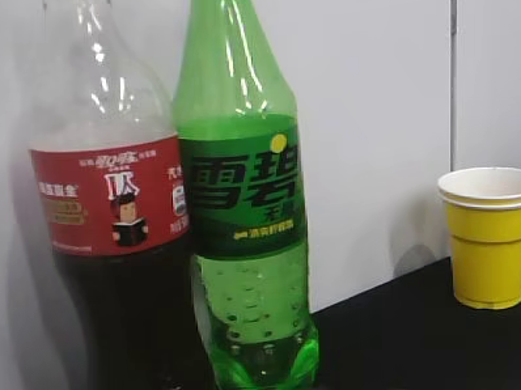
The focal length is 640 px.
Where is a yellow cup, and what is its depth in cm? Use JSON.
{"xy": [492, 204], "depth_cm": 41.4}
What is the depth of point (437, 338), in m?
0.41
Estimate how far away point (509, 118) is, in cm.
55.3
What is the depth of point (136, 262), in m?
0.28
